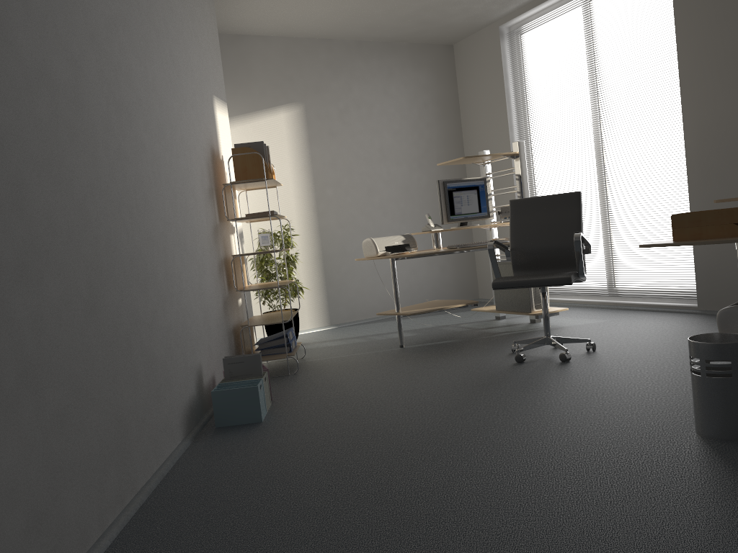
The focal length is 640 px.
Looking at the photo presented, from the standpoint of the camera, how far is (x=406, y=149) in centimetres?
708

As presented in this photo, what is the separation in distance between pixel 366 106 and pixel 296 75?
32.6 inches

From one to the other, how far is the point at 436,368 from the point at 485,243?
1.27m

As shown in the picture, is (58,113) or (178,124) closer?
(58,113)

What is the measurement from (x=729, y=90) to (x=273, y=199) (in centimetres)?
401

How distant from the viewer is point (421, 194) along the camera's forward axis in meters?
7.18

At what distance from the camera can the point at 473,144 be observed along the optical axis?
7281mm

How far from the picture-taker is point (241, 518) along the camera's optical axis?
85.2 inches

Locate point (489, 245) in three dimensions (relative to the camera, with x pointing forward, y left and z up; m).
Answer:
(4.12, -0.78, 0.20)

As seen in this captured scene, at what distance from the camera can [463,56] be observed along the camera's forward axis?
23.7 feet

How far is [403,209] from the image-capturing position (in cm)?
707

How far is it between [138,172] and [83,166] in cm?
61

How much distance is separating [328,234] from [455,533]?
495 centimetres

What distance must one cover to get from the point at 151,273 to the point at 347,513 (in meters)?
1.45

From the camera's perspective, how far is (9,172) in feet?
5.84

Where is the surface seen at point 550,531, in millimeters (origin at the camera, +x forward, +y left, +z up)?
(1836, -521, -734)

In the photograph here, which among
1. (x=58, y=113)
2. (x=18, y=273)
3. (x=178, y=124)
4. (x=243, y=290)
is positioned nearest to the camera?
(x=18, y=273)

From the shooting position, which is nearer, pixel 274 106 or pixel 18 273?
pixel 18 273

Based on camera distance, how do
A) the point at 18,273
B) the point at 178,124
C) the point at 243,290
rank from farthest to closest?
the point at 243,290
the point at 178,124
the point at 18,273

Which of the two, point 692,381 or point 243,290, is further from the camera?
point 243,290

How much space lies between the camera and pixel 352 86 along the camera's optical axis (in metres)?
6.77

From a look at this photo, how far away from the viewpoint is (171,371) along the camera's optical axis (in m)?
3.03

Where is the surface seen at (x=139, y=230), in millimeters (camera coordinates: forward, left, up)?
(2802, 1006, 204)
